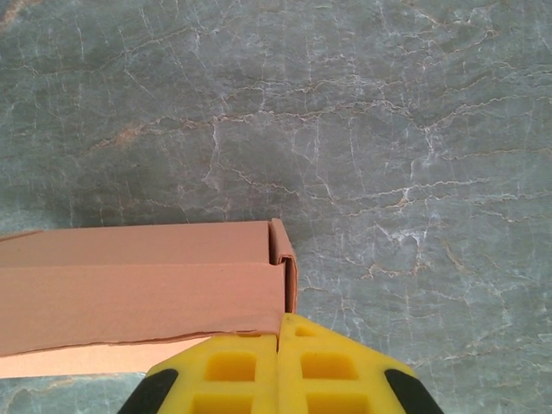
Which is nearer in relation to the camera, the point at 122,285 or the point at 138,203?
the point at 122,285

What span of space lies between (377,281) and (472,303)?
6.9cm

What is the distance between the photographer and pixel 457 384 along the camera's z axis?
0.778 feet

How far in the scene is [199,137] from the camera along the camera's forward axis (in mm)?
232

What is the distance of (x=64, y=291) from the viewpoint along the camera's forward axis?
3.89 inches

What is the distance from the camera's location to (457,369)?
0.777 ft

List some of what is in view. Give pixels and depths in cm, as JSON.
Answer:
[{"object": "grey marbled tabletop", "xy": [388, 128], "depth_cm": 23.1}]

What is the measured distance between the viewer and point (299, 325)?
8.3 centimetres

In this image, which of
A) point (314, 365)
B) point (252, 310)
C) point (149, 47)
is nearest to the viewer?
point (314, 365)

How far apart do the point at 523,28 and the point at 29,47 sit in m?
0.339

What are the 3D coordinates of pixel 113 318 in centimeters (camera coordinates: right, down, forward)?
(-4.7, 3.2, 9.4)

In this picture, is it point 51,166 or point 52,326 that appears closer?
point 52,326

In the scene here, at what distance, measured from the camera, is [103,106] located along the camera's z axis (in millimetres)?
231

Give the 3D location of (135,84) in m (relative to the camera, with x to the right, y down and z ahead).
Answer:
(-0.099, -0.083, 0.230)

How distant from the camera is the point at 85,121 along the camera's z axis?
23.1 cm

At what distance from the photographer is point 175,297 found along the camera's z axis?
0.096 m

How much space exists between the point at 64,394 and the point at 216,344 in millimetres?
240

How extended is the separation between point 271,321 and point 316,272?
153mm
